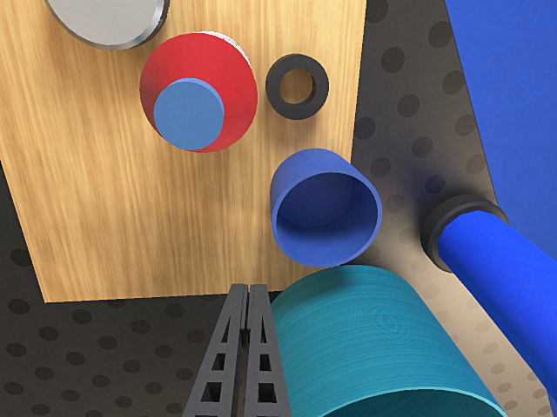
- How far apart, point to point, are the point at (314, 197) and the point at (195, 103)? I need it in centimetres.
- 23 cm
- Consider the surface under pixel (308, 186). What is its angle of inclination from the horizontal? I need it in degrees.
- 0 degrees
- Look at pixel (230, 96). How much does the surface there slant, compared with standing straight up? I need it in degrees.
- 29 degrees
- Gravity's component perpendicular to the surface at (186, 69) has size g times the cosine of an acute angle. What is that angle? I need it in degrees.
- 61 degrees
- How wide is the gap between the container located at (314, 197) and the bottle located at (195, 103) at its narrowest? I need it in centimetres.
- 6 cm
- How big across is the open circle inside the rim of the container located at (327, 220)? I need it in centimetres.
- 9 cm
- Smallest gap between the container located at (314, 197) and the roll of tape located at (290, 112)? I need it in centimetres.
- 3 cm
